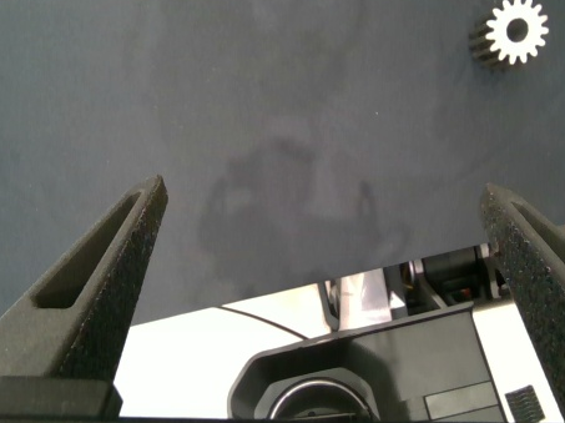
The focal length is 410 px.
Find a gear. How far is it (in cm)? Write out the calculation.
Location: (507, 36)
Edges: (493, 16), (532, 57)
Size in the image = √((532 - 493)² + (57 - 16)²) = 57 px
Physical size ≈ 3.9 cm
Distance from the camera = focal length × physical size / size in the image = 410 × 3.9 / 57 = 28.1 cm
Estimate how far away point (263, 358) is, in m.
0.378
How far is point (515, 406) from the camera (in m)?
0.347
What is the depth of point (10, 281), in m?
0.302
